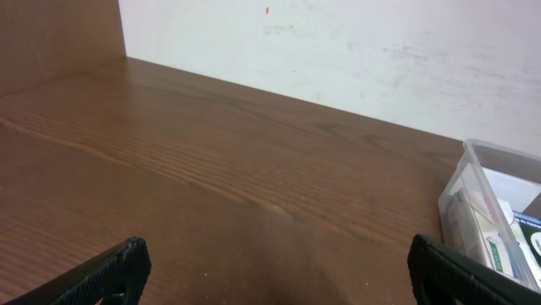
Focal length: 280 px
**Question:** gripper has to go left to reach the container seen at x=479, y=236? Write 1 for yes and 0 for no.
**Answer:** 0

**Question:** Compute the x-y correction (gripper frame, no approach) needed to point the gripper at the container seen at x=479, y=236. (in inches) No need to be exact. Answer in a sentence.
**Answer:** You'd move 8 inches right and 5 inches down.

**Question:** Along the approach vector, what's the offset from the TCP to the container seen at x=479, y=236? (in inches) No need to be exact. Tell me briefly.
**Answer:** 5 inches from the fingertips.

